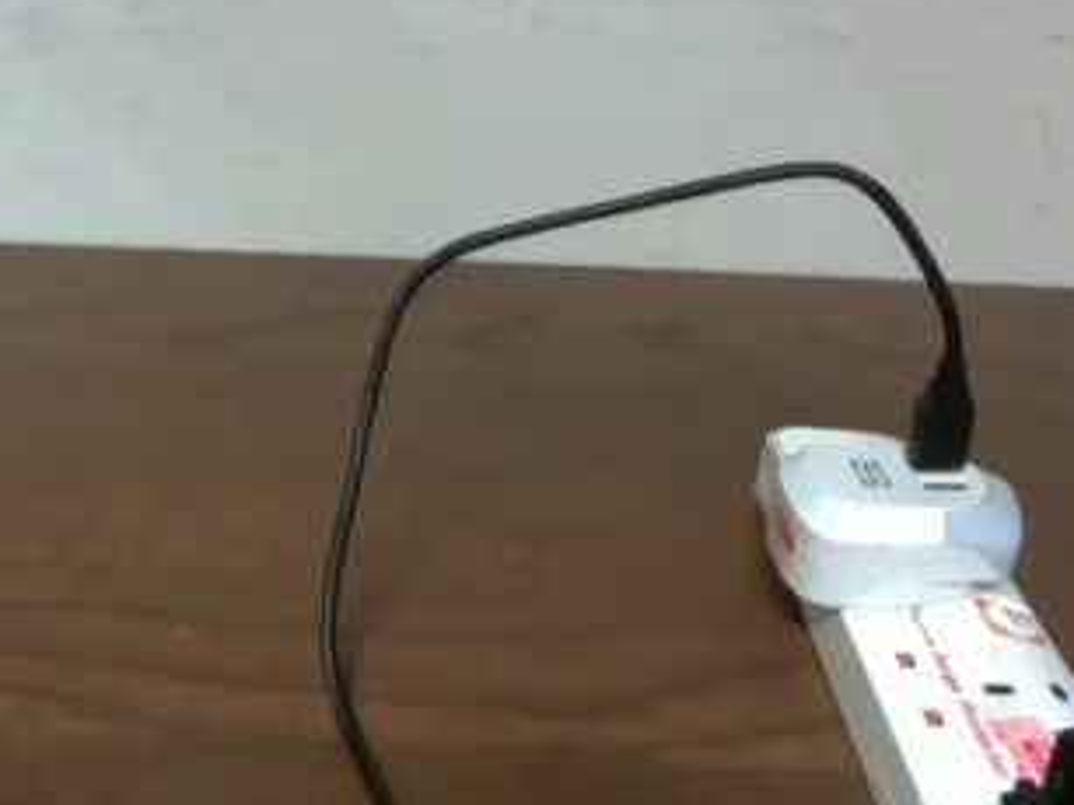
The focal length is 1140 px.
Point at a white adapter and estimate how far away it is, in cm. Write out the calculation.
Location: (893, 540)
Opposite edges: (847, 728), (1051, 644)
Span in the image = √((1051 - 847)² + (728 - 644)²) = 221 px
Physical span ≈ 6.2 cm
Distance from the camera = focal length · physical span / span in the image = 1140 · 6.2 / 221 = 32.0 cm
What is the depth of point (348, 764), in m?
0.312
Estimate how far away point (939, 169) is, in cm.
58.5
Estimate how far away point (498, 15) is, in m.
0.547
